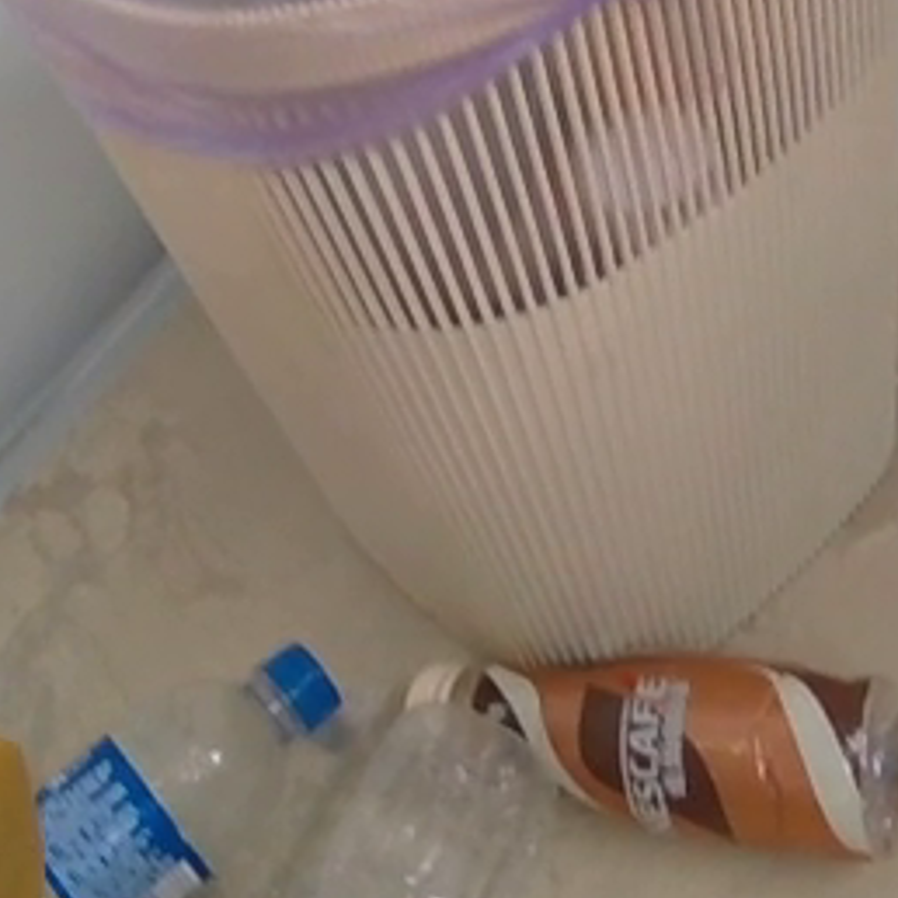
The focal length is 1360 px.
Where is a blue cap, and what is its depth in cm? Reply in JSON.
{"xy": [301, 687], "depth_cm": 48.3}
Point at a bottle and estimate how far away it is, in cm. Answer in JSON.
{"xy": [704, 746], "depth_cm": 40.3}
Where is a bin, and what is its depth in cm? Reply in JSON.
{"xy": [534, 217], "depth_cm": 34.3}
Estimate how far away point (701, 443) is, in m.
0.422
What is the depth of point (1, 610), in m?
0.595
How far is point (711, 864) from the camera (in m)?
0.433
